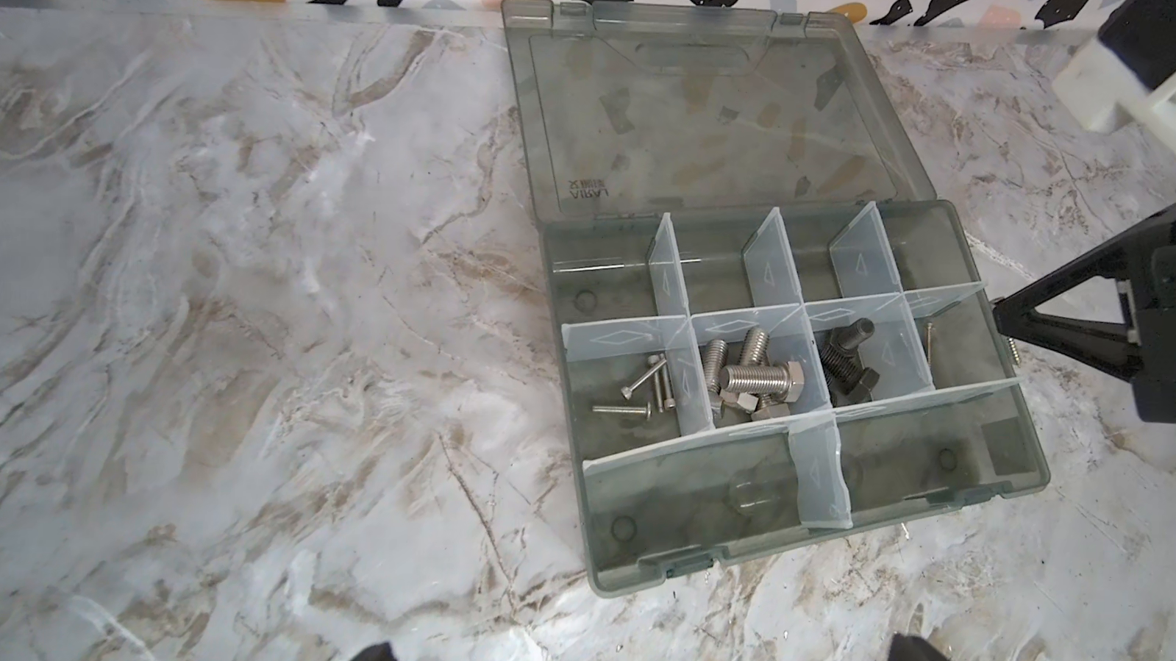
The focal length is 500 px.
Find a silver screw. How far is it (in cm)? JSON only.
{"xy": [599, 409], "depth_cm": 31.2}
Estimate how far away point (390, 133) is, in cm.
33.7
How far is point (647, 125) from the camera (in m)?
0.382
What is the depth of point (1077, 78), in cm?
19.5
